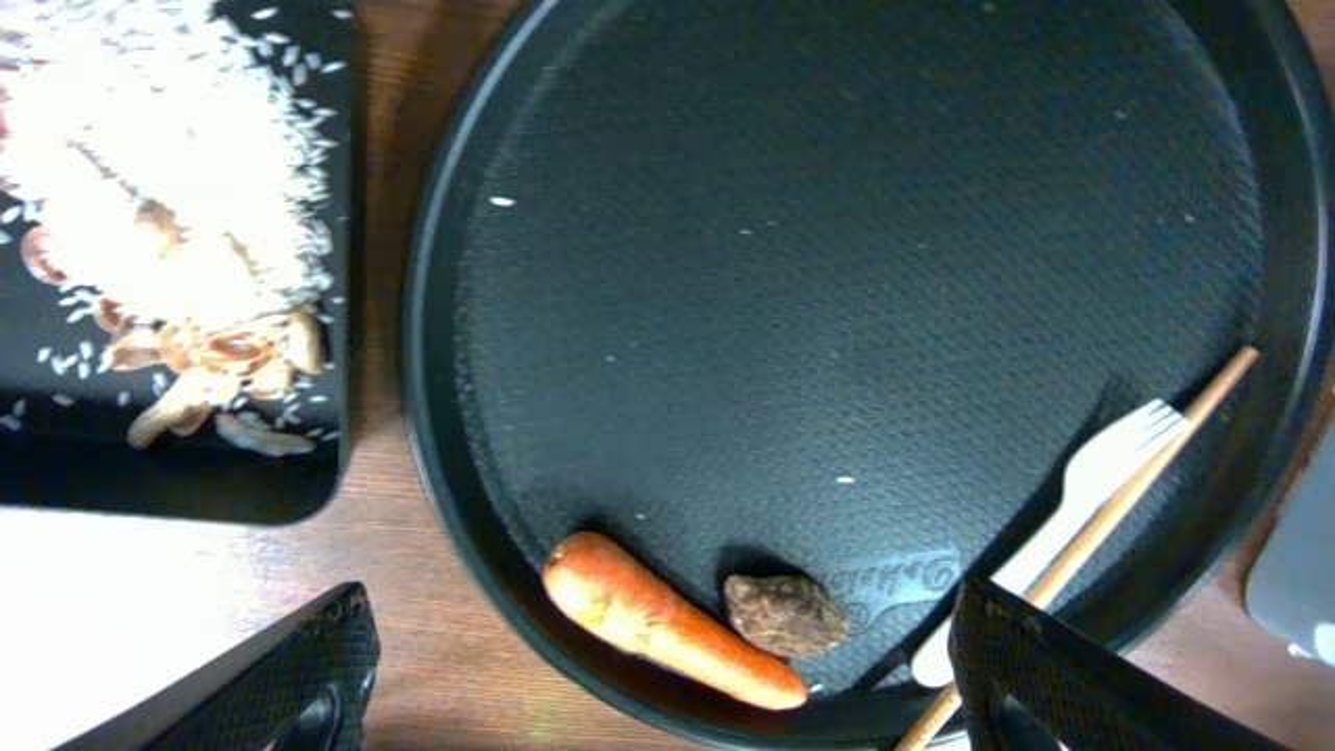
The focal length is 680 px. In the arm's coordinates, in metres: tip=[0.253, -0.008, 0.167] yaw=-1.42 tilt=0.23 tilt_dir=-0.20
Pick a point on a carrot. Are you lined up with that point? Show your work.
Carrot: pixel (605, 591)
Spot straight below the gripper: (631, 357)
Gap right in the picture ≈ -0.011 m
Gap up in the picture ≈ -0.084 m
Picture right, in the arm's axes = (cos(yaw), sin(yaw)) = (cos(-1.42), sin(-1.42)) = (0.150, -0.989)
Picture up, in the arm's axes = (-sin(yaw), cos(yaw)) = (0.989, 0.150)
Move = gap right × picture right + gap up × picture up = -0.011 × (0.150, -0.989) + (-0.084) × (0.989, 0.150) = (-0.085, -0.002) m
Target = tip + move = (0.253, -0.008) + (-0.085, -0.002) = (0.168, -0.010) m
Distance to move = √((-0.085)² + (-0.002)²) = 0.085 m
Lined up (within 0.02 m)? 0.085 ≥ 0.02, so no
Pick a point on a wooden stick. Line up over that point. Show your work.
Wooden stick: pixel (1077, 553)
Spot straight below the gripper: (631, 357)
Gap right in the picture ≈ 0.198 m
Gap up in the picture ≈ -0.091 m
Picture right, in the arm's axes = (cos(yaw), sin(yaw)) = (cos(-1.42), sin(-1.42)) = (0.150, -0.989)
Picture up, in the arm's axes = (-sin(yaw), cos(yaw)) = (0.989, 0.150)
Move = gap right × picture right + gap up × picture up = 0.198 × (0.150, -0.989) + (-0.091) × (0.989, 0.150) = (-0.060, -0.209) m
Target = tip + move = (0.253, -0.008) + (-0.060, -0.209) = (0.193, -0.217) m
Distance to move = √((-0.060)² + (-0.209)²) = 0.217 m
Already lined up (within 0.02 m)? 0.217 ≥ 0.02, so no
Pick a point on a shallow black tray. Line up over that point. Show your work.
Shallow black tray: pixel (71, 468)
Spot straight below the gripper: (631, 357)
Gap right in the picture ≈ -0.202 m
Gap up in the picture ≈ -0.036 m
Picture right, in the arm's axes = (cos(yaw), sin(yaw)) = (cos(-1.42), sin(-1.42)) = (0.150, -0.989)
Picture up, in the arm's axes = (-sin(yaw), cos(yaw)) = (0.989, 0.150)
Move = gap right × picture right + gap up × picture up = -0.202 × (0.150, -0.989) + (-0.036) × (0.989, 0.150) = (-0.066, 0.194) m
Target = tip + move = (0.253, -0.008) + (-0.066, 0.194) = (0.187, 0.186) m
Distance to move = √((-0.066)² + 0.194²) = 0.205 m
Already lined up (within 0.02 m)? 0.205 ≥ 0.02, so no
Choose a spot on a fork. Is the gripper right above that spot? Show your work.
Fork: pixel (1129, 441)
Spot straight below the gripper: (631, 357)
Gap right in the picture ≈ 0.213 m
Gap up in the picture ≈ -0.037 m
Picture right, in the arm's axes = (cos(yaw), sin(yaw)) = (cos(-1.42), sin(-1.42)) = (0.150, -0.989)
Picture up, in the arm's axes = (-sin(yaw), cos(yaw)) = (0.989, 0.150)
Move = gap right × picture right + gap up × picture up = 0.213 × (0.150, -0.989) + (-0.037) × (0.989, 0.150) = (-0.005, -0.216) m
Target = tip + move = (0.253, -0.008) + (-0.005, -0.216) = (0.248, -0.224) m
Distance to move = √((-0.005)² + (-0.216)²) = 0.216 m
Lined up (within 0.02 m)? 0.216 ≥ 0.02, so no
